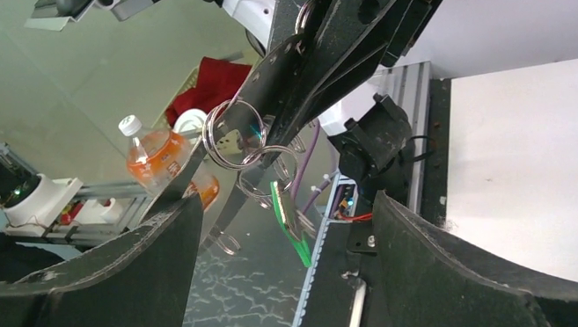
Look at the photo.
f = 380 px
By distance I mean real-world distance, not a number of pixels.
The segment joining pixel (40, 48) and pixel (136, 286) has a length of 1548 millimeters.
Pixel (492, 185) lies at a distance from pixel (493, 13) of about 314 millimeters.
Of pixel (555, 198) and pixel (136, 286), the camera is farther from pixel (555, 198).
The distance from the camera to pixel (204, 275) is 563 millimeters.
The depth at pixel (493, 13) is 610 millimeters.
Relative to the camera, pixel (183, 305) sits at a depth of 120 millimeters.
